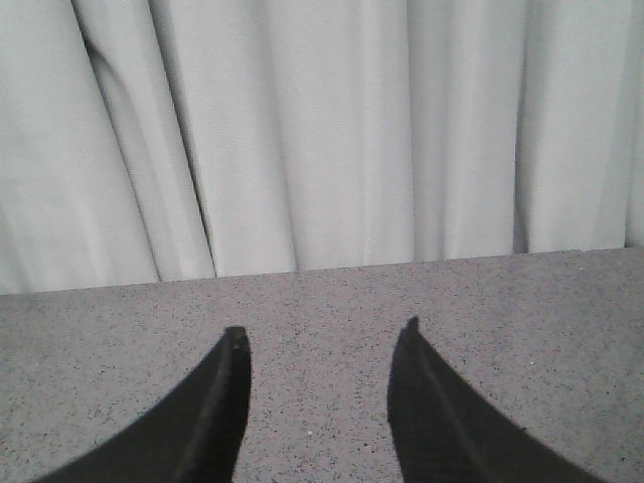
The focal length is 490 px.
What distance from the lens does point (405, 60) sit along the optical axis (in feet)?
1.766

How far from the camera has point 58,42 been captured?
1.685 ft

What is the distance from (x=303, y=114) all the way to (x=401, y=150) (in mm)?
126

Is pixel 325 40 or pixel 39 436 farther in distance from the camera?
pixel 325 40

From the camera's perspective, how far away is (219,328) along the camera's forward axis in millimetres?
559

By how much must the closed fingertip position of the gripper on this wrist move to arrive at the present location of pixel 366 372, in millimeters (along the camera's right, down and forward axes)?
(44, 116, 373)

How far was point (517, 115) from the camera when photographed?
0.614 meters

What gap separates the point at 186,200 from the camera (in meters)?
0.593

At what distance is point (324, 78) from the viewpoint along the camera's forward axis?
577 mm

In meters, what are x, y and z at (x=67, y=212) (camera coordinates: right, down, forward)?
(-0.309, -0.011, 0.606)

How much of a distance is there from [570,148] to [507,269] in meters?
0.166

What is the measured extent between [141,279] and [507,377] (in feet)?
1.470

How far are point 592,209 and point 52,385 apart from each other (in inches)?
25.76

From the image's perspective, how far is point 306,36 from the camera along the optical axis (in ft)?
1.828

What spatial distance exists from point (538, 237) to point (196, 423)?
0.672 meters

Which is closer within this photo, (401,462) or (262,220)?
(401,462)

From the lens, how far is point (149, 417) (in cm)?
7.6

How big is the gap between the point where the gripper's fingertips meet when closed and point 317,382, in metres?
0.384

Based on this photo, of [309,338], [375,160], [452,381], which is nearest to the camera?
[452,381]

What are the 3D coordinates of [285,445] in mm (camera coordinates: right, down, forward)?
(-32, 188, 420)

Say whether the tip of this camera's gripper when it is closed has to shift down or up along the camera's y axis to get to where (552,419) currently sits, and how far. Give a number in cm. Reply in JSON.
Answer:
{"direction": "down", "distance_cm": 13.7}

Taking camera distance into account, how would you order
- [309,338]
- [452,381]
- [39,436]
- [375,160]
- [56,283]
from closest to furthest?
[452,381], [39,436], [309,338], [375,160], [56,283]

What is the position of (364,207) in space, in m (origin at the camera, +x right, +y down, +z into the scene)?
(0.053, -0.017, 0.623)

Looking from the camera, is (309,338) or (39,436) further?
(309,338)

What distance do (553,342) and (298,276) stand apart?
0.303 metres

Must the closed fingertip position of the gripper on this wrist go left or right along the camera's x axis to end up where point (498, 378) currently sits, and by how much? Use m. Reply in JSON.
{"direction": "right", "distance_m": 0.167}

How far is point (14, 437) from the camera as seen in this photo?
43.9 centimetres
